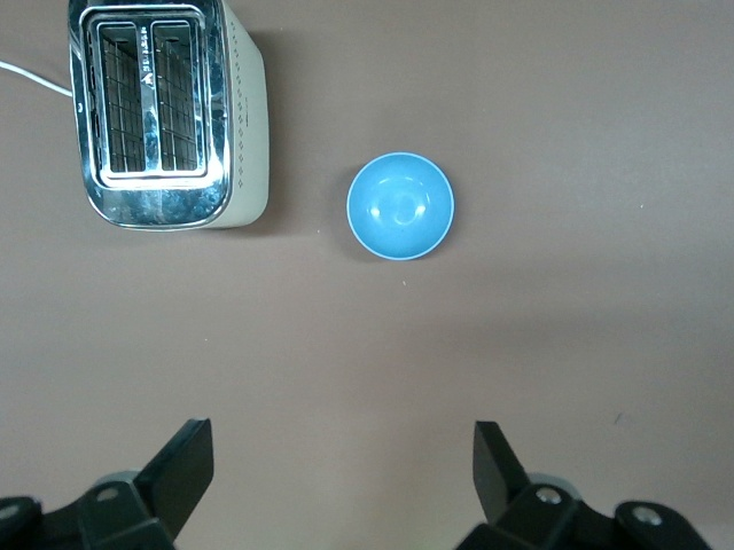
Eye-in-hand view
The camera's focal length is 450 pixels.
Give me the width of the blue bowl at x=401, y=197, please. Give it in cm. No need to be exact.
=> I'd estimate 14 centimetres.
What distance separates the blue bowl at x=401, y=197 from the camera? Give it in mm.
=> Its depth is about 600 millimetres.
